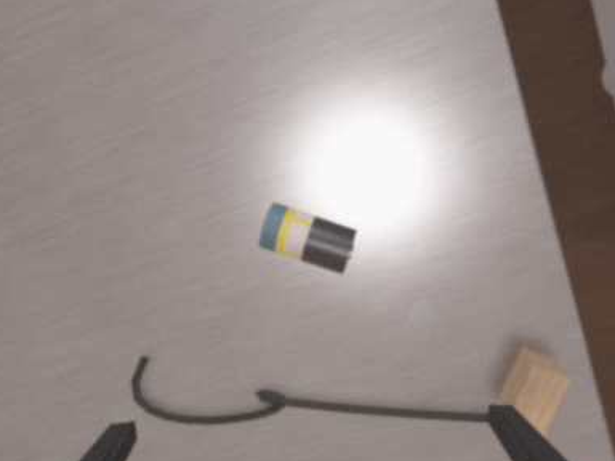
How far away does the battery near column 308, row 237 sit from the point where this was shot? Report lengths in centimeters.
40.3 centimeters.
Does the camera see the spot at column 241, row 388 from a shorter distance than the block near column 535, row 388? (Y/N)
N.
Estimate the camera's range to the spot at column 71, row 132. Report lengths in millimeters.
451 millimeters.
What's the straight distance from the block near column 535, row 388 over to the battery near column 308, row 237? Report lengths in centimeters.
18.0 centimeters.
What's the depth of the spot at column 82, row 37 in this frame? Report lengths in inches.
17.3 inches.
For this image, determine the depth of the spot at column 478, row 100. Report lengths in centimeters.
40.8 centimeters.
